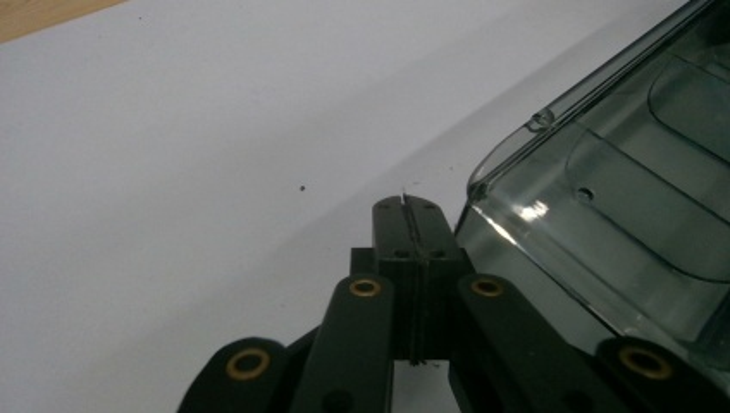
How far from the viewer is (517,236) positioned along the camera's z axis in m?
0.109

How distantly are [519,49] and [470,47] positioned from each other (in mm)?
24

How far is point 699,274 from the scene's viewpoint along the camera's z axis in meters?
0.103

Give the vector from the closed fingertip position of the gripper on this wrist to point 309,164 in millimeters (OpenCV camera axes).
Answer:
(-31, -23, 26)

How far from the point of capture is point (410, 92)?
16.2 centimetres

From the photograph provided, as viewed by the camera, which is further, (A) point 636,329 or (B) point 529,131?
(B) point 529,131

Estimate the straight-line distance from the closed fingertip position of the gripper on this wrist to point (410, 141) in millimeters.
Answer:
48

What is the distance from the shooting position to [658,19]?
19.8 centimetres

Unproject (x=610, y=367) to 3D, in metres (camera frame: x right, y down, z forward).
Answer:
(0.036, 0.023, 0.054)

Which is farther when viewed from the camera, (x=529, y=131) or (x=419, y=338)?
(x=529, y=131)

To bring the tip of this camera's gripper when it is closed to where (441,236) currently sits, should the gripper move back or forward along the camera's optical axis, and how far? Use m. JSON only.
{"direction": "back", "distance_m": 0.028}

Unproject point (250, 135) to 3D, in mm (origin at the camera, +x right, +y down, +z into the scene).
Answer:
(-45, -28, 146)

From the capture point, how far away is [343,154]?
143 mm

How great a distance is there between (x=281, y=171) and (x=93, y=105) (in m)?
0.087

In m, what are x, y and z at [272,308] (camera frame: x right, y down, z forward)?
(-0.028, 0.030, 0.111)

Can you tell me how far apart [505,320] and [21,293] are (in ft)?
0.447

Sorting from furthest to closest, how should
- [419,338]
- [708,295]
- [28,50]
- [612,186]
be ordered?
[28,50], [612,186], [708,295], [419,338]

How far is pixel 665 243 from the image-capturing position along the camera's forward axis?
111 millimetres

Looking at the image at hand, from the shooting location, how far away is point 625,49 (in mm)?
183

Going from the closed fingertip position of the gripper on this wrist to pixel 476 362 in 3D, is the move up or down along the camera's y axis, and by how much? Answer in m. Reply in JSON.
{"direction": "down", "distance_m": 0.019}

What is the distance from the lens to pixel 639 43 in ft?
0.608

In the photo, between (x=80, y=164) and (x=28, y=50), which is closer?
(x=80, y=164)

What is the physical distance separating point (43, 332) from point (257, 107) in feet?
0.336

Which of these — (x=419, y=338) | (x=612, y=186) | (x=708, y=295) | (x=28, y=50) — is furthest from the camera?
(x=28, y=50)

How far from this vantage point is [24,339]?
0.105 metres

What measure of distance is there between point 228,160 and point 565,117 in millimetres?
136

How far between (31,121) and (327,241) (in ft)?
0.427
